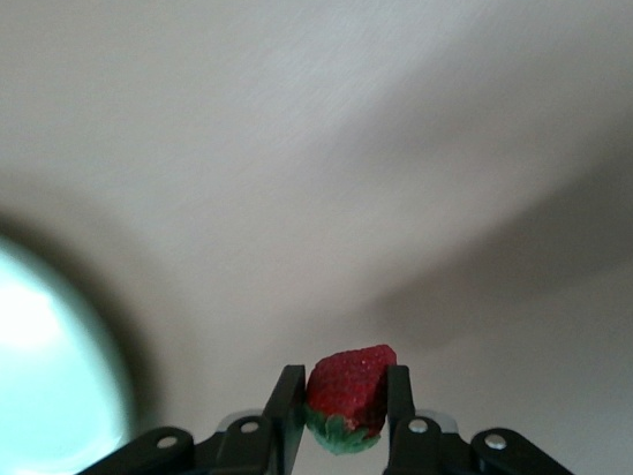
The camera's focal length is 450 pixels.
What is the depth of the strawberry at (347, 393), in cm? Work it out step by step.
Physical span ≈ 3.4 cm
Edges: (335, 453), (356, 349)
Span in the image = √((356 - 335)² + (453 - 349)²) = 106 px
Distance = focal length × physical span / span in the image = 450 × 3.4 / 106 = 14.4 cm
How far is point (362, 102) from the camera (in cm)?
18.0
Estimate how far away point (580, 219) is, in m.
0.18
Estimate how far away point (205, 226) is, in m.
0.21
